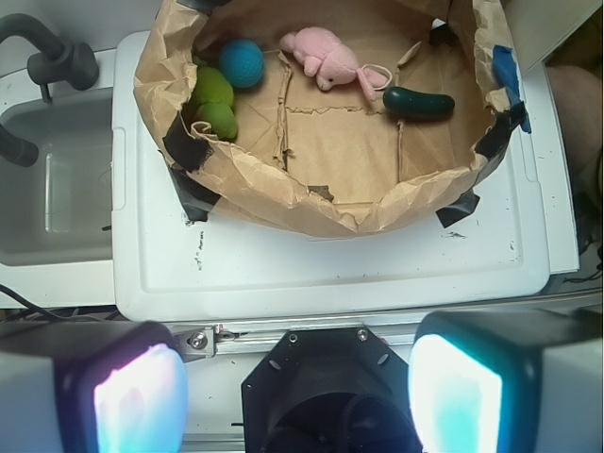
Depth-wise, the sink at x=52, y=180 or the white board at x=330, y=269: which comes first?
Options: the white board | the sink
the white board

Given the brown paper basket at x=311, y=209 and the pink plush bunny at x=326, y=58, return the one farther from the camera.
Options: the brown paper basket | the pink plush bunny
the pink plush bunny

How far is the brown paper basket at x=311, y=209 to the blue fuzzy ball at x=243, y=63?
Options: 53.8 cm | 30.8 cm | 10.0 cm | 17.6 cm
17.6 cm

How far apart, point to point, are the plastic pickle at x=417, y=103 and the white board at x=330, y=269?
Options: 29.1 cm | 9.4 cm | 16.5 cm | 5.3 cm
16.5 cm

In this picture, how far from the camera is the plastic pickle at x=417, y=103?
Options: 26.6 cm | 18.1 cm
26.6 cm

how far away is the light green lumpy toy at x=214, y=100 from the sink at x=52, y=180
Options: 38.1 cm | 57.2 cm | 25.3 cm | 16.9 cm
25.3 cm

